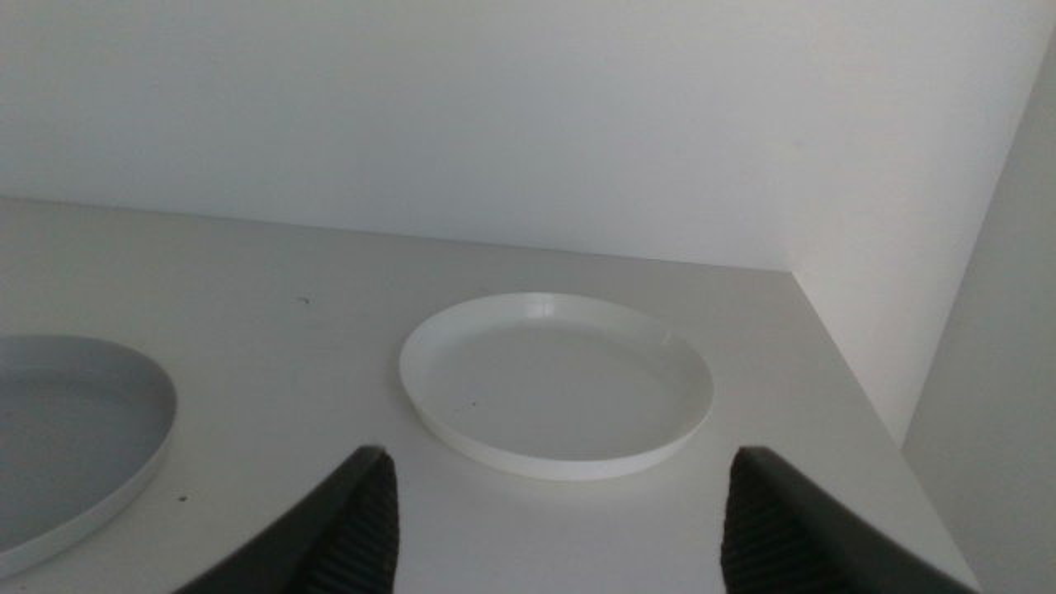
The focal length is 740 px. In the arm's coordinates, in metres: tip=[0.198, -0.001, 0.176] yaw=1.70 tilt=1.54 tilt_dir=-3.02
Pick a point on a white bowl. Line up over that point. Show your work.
White bowl: pixel (558, 383)
Going straight down, the gripper lands: below the picture
Error right in the picture ≈ 0.019 m
Error up in the picture ≈ 0.307 m
Picture right, in the arm's axes = (cos(yaw), sin(yaw)) = (cos(1.70), sin(1.70)) = (-0.129, 0.992)
Picture up, in the arm's axes = (-sin(yaw), cos(yaw)) = (-0.992, -0.129)
Move = error right * picture right + error up * picture up = 0.019 * (-0.129, 0.992) + 0.307 * (-0.992, -0.129) = (-0.307, -0.021) m
New position = tip + move = (0.198, -0.001) + (-0.307, -0.021) = (-0.109, -0.022) m
Distance to move = sqrt((-0.307)^2 + (-0.021)^2) = 0.308 m
Lined up before the move (within 0.02 m)? 0.308 >= 0.02, so no
